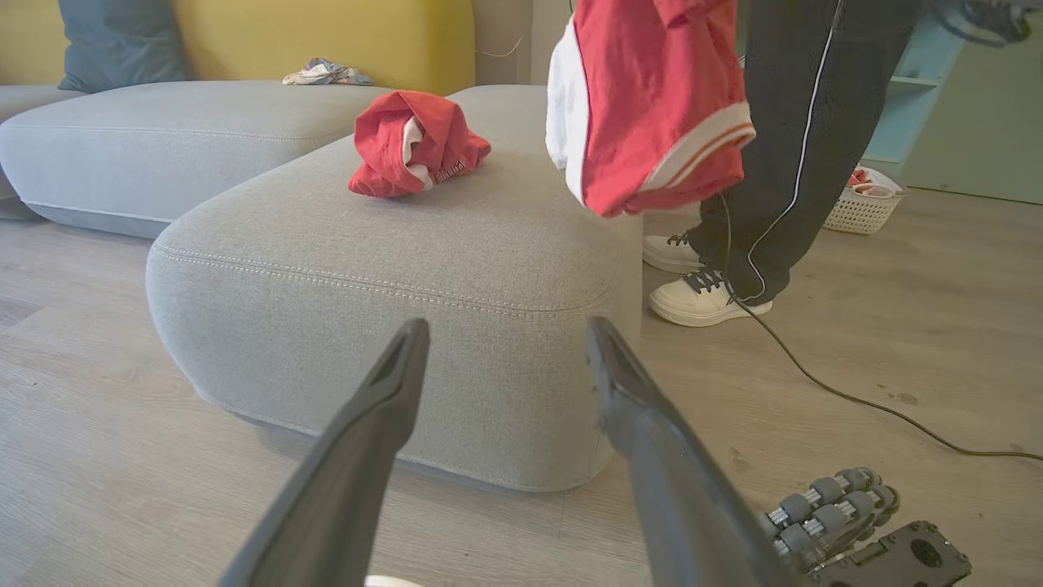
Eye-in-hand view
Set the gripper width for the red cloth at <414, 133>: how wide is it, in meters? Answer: 0.100 meters
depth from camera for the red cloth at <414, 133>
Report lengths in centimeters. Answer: 39.9 centimeters
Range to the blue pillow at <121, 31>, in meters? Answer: 1.185 meters
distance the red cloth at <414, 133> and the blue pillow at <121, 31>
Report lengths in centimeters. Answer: 153.6 centimeters
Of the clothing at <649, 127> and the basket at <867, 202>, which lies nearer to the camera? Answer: the clothing
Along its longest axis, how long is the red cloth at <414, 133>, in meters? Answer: 0.154 meters
